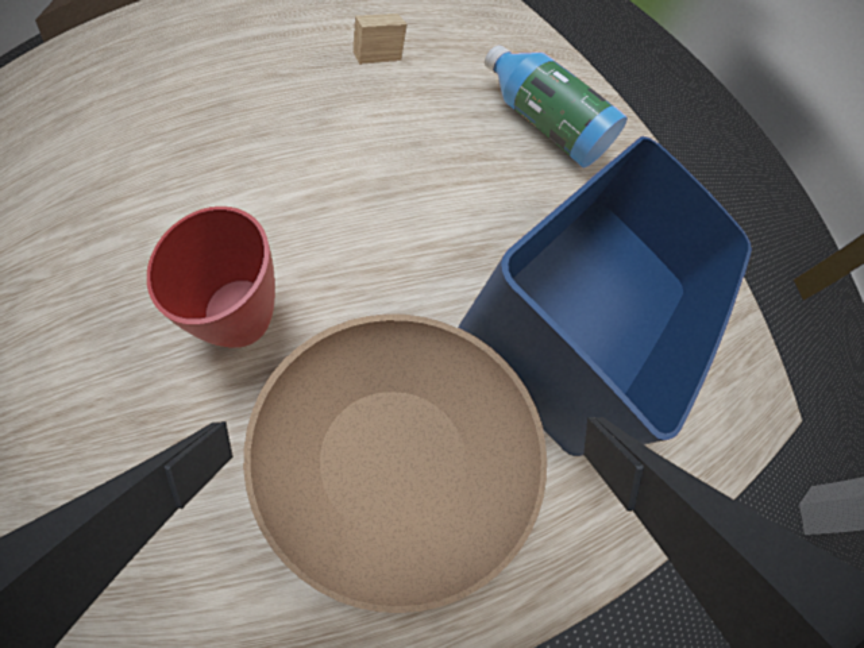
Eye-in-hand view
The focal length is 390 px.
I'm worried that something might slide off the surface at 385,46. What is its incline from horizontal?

90 deg

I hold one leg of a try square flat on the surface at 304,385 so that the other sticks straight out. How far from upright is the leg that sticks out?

51 deg

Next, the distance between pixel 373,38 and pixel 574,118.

21.9cm

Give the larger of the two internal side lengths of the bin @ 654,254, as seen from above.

20.0cm

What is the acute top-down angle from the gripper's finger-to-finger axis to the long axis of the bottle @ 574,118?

50 deg

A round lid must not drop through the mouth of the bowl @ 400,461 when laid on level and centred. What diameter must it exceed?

14.8cm

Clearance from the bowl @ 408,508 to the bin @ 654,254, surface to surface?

0.5cm

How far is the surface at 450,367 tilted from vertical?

42 deg

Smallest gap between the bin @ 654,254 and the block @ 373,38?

25.7cm

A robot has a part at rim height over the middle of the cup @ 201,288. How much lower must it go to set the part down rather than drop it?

6.3cm

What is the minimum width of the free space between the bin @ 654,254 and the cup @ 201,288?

10.8cm

